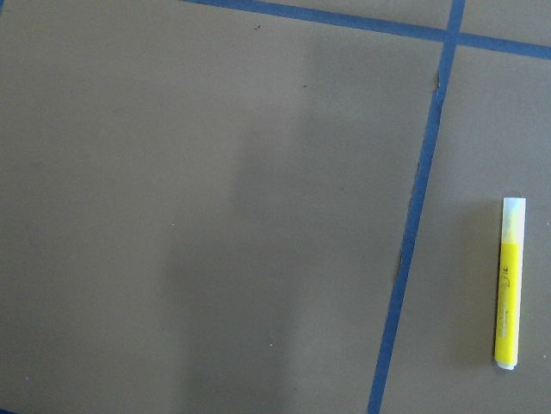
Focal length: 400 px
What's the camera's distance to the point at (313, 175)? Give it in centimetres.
That's 33.4 cm.

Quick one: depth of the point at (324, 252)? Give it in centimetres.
The depth is 33.2 cm.

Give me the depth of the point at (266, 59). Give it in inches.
Its depth is about 13.4 in.

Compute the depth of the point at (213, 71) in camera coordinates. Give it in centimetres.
Its depth is about 34.3 cm.

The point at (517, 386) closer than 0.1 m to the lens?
no

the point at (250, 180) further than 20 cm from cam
yes

